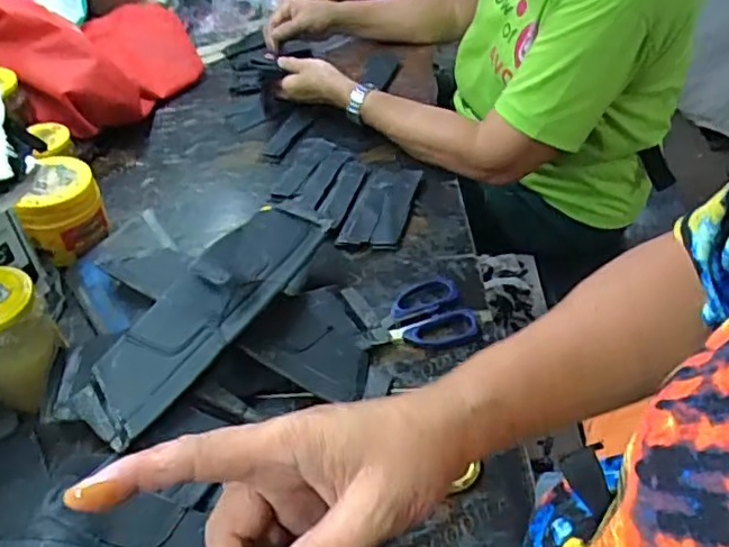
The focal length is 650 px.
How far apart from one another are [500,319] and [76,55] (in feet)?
3.598

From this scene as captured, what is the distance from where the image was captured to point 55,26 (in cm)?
82.0

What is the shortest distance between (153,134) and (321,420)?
0.783 metres

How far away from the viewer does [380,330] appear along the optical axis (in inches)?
26.51

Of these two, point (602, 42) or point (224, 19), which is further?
point (224, 19)

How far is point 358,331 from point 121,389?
0.757 feet

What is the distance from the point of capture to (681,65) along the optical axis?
0.834 m

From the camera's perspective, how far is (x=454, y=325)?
2.252 ft

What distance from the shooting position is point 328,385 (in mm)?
619

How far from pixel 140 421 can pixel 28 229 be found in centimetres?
28.9

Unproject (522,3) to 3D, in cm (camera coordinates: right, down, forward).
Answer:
(20.6, -35.0, 84.5)

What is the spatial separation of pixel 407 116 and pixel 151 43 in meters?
0.461

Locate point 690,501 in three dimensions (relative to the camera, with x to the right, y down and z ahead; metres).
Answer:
(0.109, 0.076, 0.217)

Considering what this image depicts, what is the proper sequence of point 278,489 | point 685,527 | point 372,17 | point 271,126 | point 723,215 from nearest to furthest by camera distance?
point 685,527 < point 278,489 < point 723,215 < point 271,126 < point 372,17

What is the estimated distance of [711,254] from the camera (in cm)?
33.7

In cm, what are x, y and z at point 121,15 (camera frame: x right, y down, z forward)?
(-40.0, -42.6, 107.3)

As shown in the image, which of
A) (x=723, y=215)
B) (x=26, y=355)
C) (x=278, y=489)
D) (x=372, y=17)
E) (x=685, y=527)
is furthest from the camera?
(x=372, y=17)

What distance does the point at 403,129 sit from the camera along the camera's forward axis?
86.7cm

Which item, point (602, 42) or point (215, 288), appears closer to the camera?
point (215, 288)

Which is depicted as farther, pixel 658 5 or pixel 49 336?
pixel 658 5

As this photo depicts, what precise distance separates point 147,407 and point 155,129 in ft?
1.729

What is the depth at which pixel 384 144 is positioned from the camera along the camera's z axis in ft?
2.916

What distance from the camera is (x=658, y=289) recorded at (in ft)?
1.179
